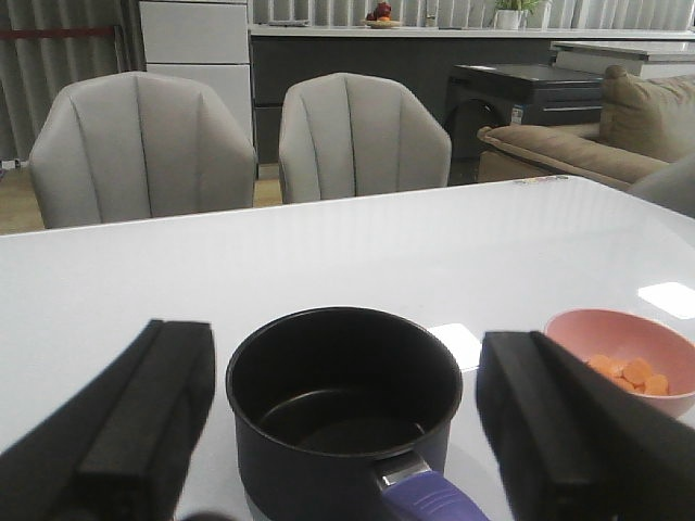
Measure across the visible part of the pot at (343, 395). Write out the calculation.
Actual size ≈ 14.0 cm
Opposite edges: (235, 414), (454, 414)
Size in pixels = 454 - 235 = 219 px
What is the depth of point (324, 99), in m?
1.333
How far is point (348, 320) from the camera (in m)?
0.457
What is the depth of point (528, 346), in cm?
10.1
